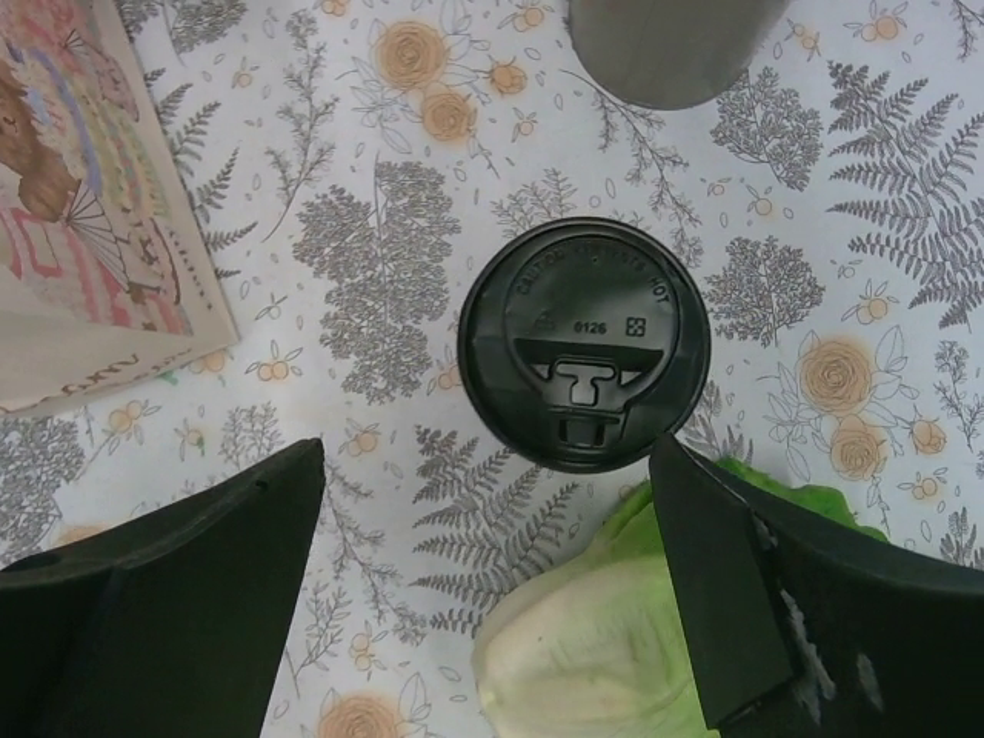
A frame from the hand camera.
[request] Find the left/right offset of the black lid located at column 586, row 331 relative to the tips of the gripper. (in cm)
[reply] 3.3 centimetres to the right
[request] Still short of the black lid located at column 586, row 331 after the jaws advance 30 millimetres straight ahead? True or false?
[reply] true
